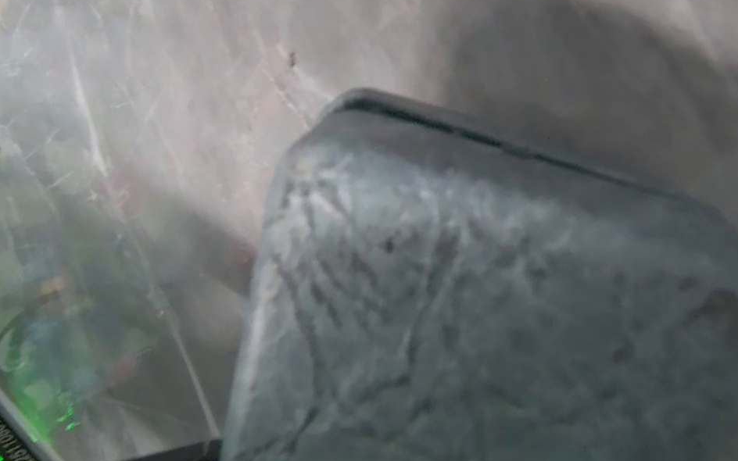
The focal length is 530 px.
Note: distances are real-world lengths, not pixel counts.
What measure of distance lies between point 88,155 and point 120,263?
0.039 m

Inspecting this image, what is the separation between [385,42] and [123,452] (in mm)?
184

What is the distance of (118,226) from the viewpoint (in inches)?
7.54

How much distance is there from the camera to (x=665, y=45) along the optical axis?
0.089 metres

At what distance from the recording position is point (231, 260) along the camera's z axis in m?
0.160

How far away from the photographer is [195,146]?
161mm

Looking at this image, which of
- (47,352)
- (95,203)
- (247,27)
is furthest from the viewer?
(47,352)

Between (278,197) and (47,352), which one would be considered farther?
(47,352)

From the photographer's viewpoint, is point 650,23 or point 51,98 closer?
point 650,23

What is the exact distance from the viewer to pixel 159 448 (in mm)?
198

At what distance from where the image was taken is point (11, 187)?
0.234m

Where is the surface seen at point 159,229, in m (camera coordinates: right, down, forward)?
(-0.069, -0.001, 0.178)

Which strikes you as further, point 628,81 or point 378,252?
point 628,81

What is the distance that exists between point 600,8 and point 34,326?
0.835 ft

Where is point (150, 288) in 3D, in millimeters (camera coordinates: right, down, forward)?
(-75, 18, 186)

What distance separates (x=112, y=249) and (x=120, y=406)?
0.194 ft

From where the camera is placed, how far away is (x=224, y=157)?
6.10 inches

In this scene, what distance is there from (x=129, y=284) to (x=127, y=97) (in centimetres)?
6.2

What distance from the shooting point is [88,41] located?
18.5 centimetres

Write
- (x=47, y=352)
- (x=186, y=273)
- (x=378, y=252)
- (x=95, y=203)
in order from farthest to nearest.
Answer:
(x=47, y=352)
(x=95, y=203)
(x=186, y=273)
(x=378, y=252)

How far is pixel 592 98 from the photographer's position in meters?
0.096

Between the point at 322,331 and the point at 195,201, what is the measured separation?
4.09 inches

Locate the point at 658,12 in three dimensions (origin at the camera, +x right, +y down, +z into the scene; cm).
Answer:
(5.0, -3.6, 8.8)
